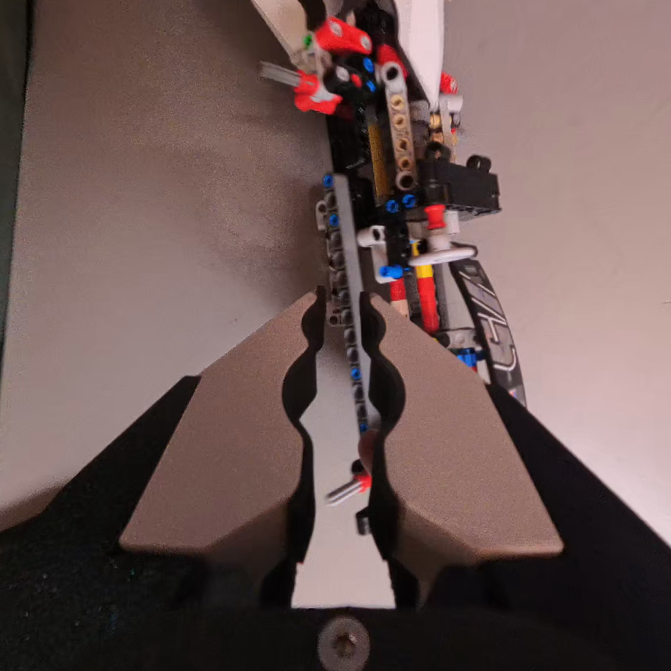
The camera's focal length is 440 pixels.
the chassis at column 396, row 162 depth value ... 172 mm
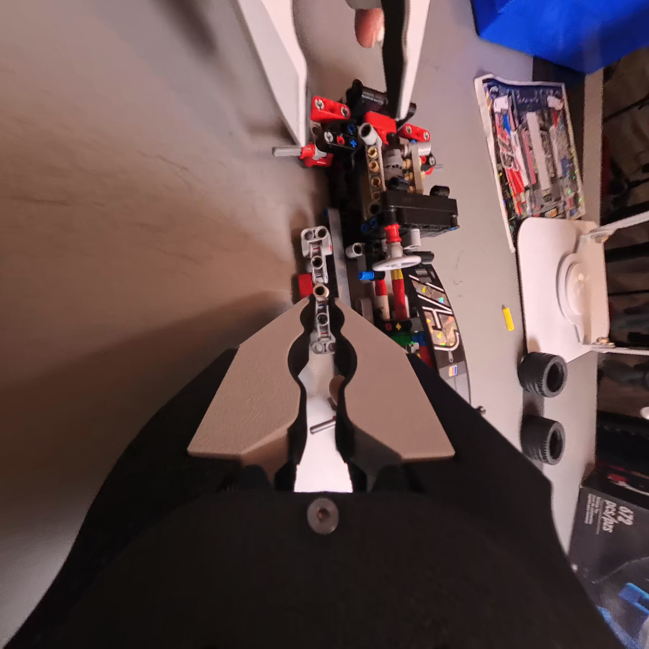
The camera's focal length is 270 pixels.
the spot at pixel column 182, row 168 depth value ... 134 mm
